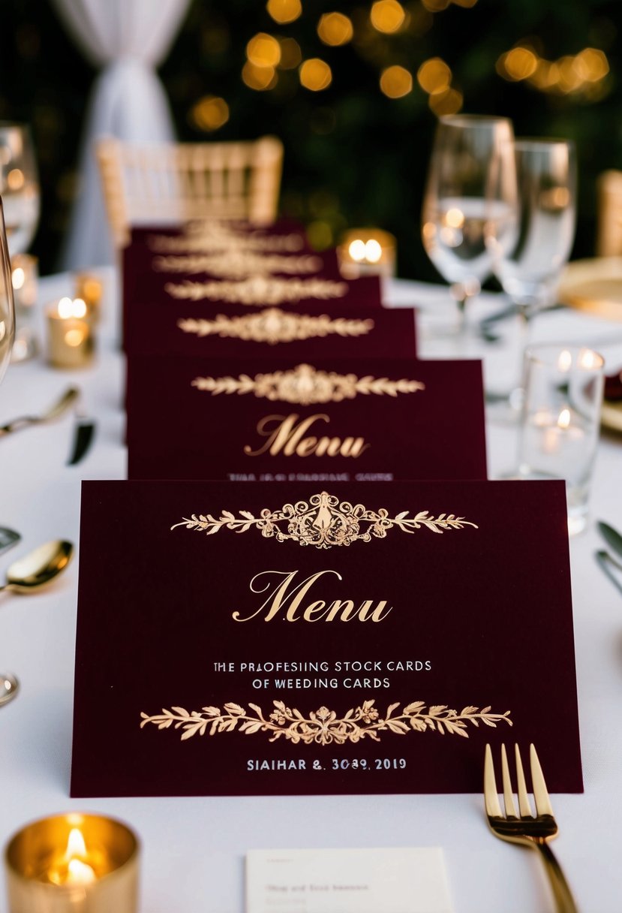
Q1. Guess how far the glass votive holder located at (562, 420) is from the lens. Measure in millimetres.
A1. 893mm

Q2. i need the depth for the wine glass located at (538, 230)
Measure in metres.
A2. 1.035m

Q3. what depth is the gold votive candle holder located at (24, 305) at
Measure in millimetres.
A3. 1164mm

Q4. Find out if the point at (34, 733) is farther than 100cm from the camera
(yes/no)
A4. no

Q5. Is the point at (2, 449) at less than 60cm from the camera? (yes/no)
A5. no

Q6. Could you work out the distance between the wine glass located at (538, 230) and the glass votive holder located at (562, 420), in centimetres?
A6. 19.4cm

